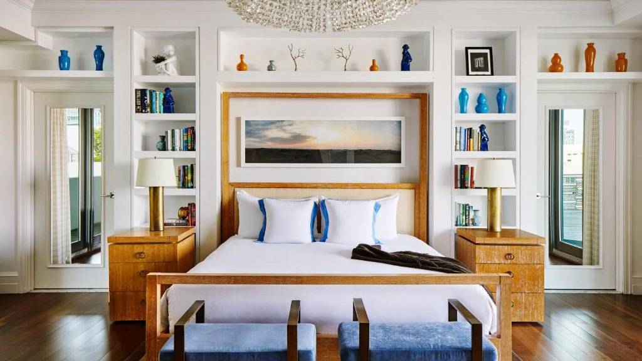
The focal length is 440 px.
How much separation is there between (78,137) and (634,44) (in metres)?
5.40

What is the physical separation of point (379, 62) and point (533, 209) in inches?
76.3

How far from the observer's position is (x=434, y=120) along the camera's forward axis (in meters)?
3.96

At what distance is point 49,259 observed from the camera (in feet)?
14.1

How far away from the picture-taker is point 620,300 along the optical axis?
3.98 metres

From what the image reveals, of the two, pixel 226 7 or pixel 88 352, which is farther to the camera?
pixel 226 7

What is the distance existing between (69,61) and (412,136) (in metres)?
3.25

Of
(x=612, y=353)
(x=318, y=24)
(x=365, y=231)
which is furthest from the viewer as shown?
(x=365, y=231)

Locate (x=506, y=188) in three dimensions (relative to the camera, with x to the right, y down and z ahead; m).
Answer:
(1.67, 0.08, 3.99)

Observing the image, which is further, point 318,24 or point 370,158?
point 370,158

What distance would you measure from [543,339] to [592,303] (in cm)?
114

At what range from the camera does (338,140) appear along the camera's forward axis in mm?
4230

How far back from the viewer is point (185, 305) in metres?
2.45

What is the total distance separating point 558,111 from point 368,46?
1.94 metres

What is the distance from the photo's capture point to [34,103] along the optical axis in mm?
4246

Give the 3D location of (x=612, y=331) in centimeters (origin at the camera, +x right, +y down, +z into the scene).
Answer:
(212, 110, 322)

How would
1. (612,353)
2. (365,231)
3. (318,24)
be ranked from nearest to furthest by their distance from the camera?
(318,24) → (612,353) → (365,231)

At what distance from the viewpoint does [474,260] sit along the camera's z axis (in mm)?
3457

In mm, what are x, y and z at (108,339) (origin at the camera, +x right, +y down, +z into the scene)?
(-1471, 1101, 3066)

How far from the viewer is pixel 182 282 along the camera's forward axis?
2326 mm

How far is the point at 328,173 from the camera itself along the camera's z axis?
4.24 m

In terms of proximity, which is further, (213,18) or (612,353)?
(213,18)

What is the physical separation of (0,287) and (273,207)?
279cm
